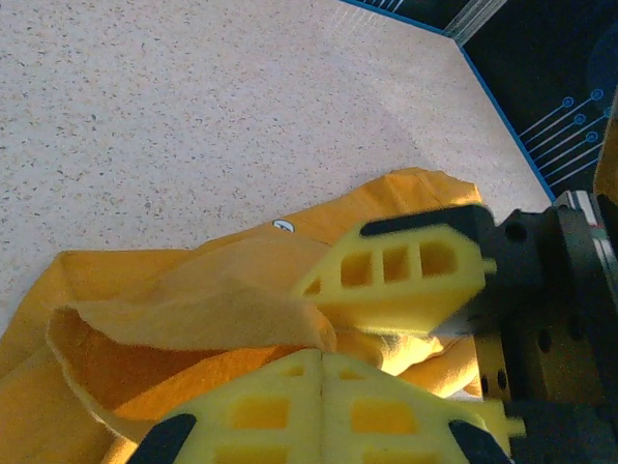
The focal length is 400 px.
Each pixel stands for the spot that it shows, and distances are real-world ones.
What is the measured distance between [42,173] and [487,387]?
29.2cm

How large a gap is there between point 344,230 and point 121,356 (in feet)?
0.69

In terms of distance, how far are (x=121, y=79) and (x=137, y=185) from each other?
10.6 centimetres

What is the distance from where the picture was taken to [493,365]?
0.461ft

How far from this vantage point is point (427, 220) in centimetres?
11.9

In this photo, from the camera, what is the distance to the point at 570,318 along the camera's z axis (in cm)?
10.2

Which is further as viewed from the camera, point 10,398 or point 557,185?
point 557,185

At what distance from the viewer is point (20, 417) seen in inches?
7.73

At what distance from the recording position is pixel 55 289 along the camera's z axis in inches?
9.19

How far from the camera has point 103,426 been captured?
205 mm

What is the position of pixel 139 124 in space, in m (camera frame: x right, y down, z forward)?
(-0.138, -0.087, 0.328)

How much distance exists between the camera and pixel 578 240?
106 mm

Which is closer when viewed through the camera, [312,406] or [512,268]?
[312,406]

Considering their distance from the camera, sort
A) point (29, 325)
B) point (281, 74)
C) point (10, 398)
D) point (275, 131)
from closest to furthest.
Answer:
point (10, 398) → point (29, 325) → point (275, 131) → point (281, 74)

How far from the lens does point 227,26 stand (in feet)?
1.46

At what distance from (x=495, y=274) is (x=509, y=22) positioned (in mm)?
818

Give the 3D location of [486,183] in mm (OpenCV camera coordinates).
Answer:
(258, -70, 579)

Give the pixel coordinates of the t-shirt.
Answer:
(193, 301)
